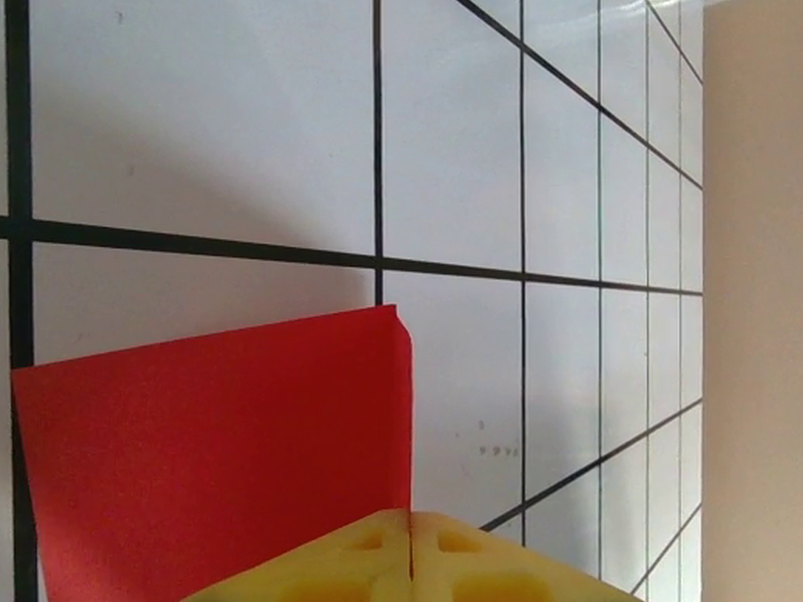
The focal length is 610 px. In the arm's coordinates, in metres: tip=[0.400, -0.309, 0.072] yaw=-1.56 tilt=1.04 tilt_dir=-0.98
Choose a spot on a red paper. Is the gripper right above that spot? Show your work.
Red paper: at (192, 457)
Going straight down, the gripper lands at: (180, 491)
Offset right in the image ≈ 0.003 m
Offset up in the image ≈ 0.006 m
Image right, in the arm's axes = (cos(yaw), sin(yaw)) = (cos(-1.56), sin(-1.56)) = (0.011, -1.000)
Image up, in the arm's axes = (-sin(yaw), cos(yaw)) = (1.000, 0.011)
Move = offset right × image right + offset up × image up = 0.003 × (0.011, -1.000) + 0.006 × (1.000, 0.011) = (0.006, -0.003) m
Goal = tip + move = (0.400, -0.309) + (0.006, -0.003) = (0.406, -0.312) m
Distance to move = √(0.006² + (-0.003)²) = 0.007 m
Lined up (within 0.02 m)? 0.007 < 0.02, so yes
